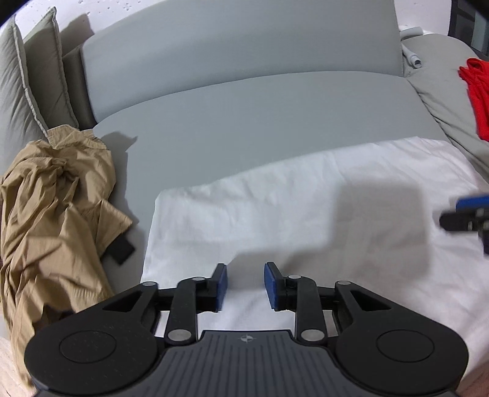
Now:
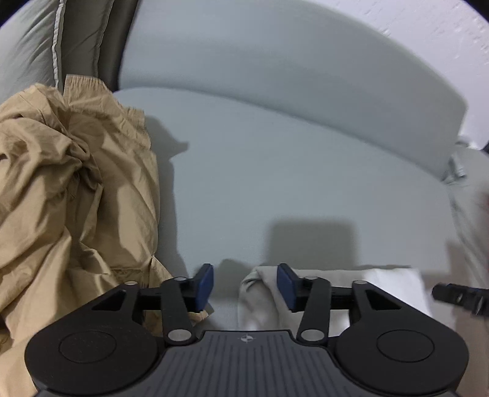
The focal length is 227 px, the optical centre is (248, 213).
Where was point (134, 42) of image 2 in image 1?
[92, 87]
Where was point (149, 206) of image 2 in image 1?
[104, 177]
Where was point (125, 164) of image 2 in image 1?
[90, 161]
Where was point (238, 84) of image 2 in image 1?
[173, 80]
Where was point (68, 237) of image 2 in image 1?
[57, 201]
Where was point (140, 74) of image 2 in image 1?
[107, 106]
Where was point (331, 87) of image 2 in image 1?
[242, 45]
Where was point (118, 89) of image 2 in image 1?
[96, 122]
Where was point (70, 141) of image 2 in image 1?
[52, 159]
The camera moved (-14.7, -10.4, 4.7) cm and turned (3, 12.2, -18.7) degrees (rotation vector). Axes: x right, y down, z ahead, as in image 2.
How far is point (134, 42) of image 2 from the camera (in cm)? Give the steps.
In image 1: (92, 87)
Lens distortion: too large to triangulate
Estimated depth ≈ 34.5 cm
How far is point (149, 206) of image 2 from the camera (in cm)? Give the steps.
In image 1: (104, 177)
Lens distortion: too large to triangulate
Estimated depth ≈ 18.3 cm
